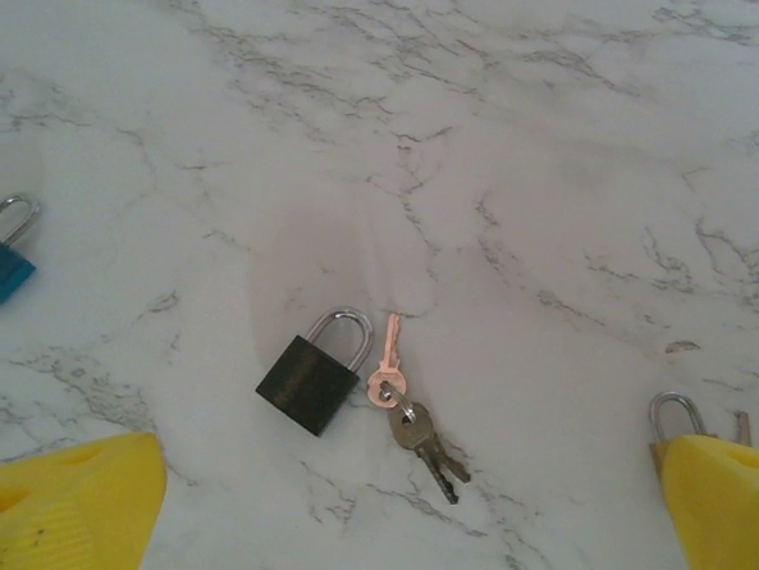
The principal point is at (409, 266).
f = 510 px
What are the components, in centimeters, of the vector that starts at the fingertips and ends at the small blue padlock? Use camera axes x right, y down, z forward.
(-17.5, -3.5, 12.8)
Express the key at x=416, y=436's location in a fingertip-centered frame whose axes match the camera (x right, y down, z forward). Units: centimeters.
(0.2, 3.1, 10.6)
